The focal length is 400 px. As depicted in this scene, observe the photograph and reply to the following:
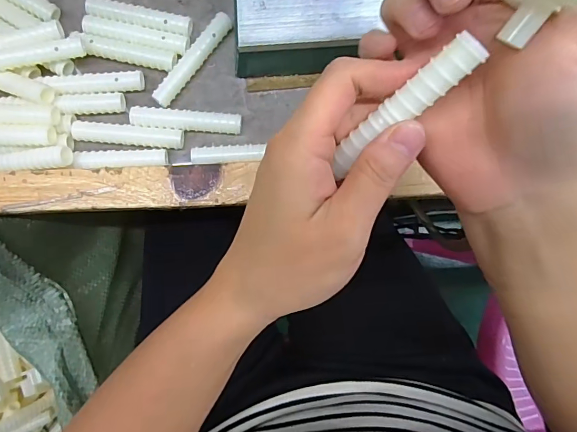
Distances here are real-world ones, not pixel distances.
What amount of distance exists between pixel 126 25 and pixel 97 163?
10.6 centimetres

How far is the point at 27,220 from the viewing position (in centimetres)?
31.0

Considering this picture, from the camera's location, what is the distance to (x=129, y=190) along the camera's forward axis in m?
0.257

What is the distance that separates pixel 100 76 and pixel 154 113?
0.049m

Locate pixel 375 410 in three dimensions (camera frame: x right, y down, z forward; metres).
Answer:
(0.065, 0.154, 0.335)

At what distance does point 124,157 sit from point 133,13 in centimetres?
10.9

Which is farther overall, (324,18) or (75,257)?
(75,257)

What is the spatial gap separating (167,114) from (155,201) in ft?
0.214

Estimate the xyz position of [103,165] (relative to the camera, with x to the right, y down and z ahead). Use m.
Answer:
(-0.130, -0.036, 0.264)

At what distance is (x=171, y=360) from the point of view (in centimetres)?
20.2

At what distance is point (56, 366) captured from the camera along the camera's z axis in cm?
32.3

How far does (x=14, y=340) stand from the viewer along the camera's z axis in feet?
1.075

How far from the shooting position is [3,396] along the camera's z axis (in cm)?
42.2

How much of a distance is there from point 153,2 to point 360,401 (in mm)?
357

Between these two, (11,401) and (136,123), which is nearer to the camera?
(136,123)

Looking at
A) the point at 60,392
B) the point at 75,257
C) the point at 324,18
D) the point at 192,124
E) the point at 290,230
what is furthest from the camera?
the point at 75,257

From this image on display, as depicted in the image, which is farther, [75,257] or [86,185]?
[75,257]

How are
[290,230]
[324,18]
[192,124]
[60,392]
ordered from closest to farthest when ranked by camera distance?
[290,230] → [324,18] → [192,124] → [60,392]

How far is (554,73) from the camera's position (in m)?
0.154

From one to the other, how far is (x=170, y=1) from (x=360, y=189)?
226 mm

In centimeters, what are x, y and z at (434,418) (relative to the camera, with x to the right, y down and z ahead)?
(10.8, 15.4, 33.0)

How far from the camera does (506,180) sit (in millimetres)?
180

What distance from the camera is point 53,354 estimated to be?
1.066ft
